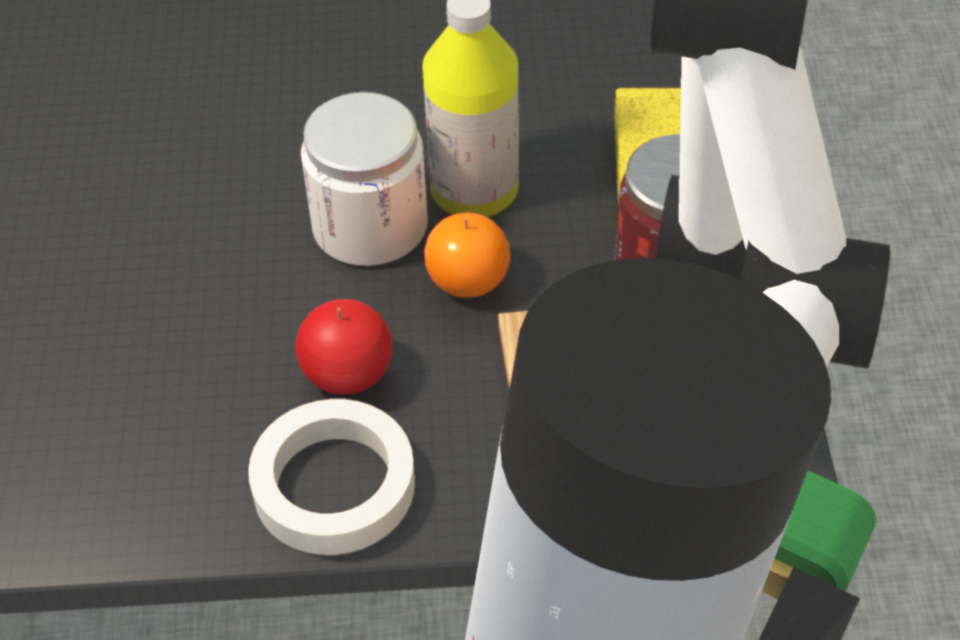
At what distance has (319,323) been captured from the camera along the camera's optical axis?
1064 millimetres

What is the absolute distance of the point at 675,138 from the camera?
108.5 centimetres

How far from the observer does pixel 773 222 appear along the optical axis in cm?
67.0

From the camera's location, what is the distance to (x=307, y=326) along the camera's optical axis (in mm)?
1070

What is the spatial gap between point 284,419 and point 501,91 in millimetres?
278

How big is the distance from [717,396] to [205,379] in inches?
28.67

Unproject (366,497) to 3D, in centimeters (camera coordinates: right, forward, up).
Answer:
(-7.5, 104.4, -11.8)

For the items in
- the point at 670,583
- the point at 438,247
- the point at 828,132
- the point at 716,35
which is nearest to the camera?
the point at 670,583

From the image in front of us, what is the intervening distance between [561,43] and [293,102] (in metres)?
0.23

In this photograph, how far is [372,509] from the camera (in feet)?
3.31

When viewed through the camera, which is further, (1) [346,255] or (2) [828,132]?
(2) [828,132]

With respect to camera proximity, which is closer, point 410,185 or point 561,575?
point 561,575

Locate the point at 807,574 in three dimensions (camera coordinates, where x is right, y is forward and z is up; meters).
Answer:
(0.118, 0.569, -0.092)

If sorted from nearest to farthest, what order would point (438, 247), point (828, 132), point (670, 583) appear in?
point (670, 583)
point (438, 247)
point (828, 132)

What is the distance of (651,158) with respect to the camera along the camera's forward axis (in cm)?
107.3

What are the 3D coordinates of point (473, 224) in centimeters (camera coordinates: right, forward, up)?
(-0.5, 112.3, 6.8)

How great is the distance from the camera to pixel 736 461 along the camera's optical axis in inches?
16.28

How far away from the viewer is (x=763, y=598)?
202.9 centimetres

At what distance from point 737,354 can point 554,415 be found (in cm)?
6.0

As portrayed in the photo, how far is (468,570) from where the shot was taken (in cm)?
101.6

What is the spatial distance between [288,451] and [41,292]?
24.8 cm

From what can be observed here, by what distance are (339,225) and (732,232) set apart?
35.9cm

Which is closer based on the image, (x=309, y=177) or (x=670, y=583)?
(x=670, y=583)
